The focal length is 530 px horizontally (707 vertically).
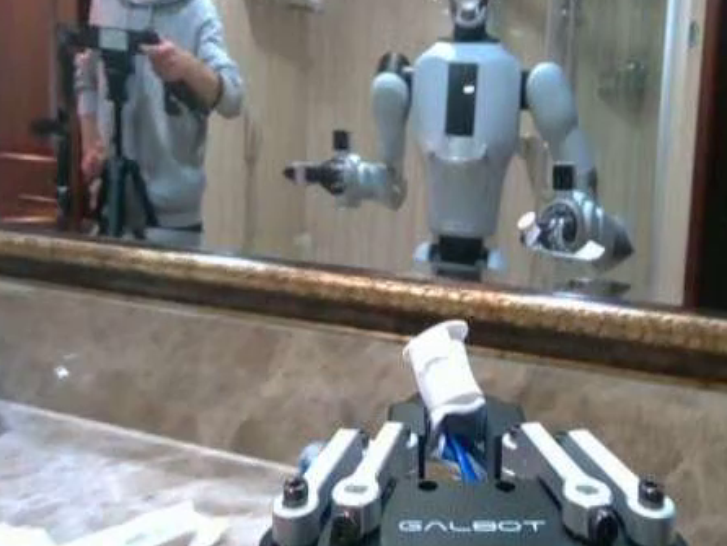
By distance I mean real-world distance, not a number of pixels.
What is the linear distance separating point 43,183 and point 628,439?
251.3cm

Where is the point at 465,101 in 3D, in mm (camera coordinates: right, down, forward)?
(256, -321, 1295)

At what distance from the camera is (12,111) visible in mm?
2436

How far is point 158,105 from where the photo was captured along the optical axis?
1747 mm

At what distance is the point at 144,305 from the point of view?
2.222ft

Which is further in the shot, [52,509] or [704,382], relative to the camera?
[52,509]

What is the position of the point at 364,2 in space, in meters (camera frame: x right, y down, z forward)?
(0.008, -1.207, 3.125)

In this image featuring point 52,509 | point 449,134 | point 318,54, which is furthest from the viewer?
point 318,54

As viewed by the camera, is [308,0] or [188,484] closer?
[188,484]

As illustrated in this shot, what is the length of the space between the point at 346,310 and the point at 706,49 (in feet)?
4.48

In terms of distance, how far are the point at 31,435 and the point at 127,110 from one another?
1.23 m

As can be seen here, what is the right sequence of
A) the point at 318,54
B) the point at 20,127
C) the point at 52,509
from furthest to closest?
the point at 318,54 → the point at 20,127 → the point at 52,509

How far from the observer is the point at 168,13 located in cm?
177.6

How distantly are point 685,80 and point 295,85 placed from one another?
2127mm

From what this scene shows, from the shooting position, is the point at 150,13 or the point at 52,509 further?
the point at 150,13

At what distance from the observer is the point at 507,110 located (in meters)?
1.29

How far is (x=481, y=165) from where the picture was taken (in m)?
1.31

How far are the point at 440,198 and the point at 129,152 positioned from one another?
104.8 centimetres

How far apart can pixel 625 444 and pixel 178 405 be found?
1.667ft

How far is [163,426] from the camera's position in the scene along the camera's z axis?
26.88 inches

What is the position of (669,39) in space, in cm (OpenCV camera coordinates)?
(102.1, -58.5, 163.9)

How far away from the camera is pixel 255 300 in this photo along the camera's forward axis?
2.031 feet

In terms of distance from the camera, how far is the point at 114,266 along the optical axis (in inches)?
26.46
